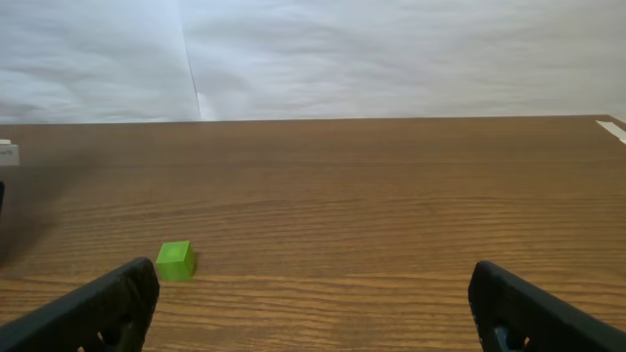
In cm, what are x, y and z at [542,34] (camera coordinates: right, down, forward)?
(39.4, -24.7, 54.2)

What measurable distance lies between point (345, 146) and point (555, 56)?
0.407 m

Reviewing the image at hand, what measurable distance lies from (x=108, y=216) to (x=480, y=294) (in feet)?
1.413

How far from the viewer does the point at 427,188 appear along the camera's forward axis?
0.431 metres

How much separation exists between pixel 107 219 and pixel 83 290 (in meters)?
0.378

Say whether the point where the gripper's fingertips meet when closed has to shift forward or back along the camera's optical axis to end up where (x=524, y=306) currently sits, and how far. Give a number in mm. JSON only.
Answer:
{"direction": "back", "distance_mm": 25}

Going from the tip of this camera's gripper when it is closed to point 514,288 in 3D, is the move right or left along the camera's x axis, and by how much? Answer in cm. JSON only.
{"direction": "right", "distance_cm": 5.0}

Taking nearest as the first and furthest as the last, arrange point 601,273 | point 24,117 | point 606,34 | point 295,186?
point 601,273, point 295,186, point 606,34, point 24,117

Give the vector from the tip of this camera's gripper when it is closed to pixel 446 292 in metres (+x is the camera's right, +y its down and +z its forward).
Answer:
(0.123, 0.073, 0.192)

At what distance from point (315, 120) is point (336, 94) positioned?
6.6cm

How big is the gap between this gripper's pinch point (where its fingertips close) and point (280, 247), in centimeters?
25.2

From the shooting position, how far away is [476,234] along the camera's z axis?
1.162 ft

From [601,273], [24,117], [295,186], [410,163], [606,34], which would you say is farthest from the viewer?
[24,117]

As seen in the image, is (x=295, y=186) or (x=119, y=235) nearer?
(x=119, y=235)

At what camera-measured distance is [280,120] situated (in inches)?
25.21

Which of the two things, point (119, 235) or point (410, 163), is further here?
point (410, 163)

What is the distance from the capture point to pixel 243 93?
61.3 centimetres

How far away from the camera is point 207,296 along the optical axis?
0.964 ft

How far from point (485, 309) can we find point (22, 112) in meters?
0.864

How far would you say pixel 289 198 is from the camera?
41.8 centimetres

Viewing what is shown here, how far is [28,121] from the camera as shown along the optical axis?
65.7 cm

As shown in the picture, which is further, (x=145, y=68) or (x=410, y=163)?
(x=145, y=68)

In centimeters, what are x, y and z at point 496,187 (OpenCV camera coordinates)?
(24.9, 1.0, 42.9)

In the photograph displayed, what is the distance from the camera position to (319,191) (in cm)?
43.1

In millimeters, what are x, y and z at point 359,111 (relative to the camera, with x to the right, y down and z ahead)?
(94, -133, 630)

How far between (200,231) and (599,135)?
2.184 ft

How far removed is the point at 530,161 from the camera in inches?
18.91
